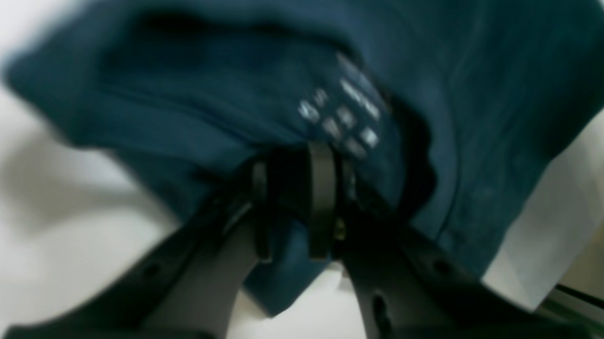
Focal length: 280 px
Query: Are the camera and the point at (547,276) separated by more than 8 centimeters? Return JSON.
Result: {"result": true}
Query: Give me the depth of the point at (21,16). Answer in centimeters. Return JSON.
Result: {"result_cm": 11.6}
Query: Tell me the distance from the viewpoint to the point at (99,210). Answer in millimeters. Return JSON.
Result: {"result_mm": 130}
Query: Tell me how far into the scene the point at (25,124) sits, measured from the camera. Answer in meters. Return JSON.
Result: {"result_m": 0.125}
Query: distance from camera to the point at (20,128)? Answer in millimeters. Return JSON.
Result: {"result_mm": 125}
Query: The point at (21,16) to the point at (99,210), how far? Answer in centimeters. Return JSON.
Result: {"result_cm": 8.9}
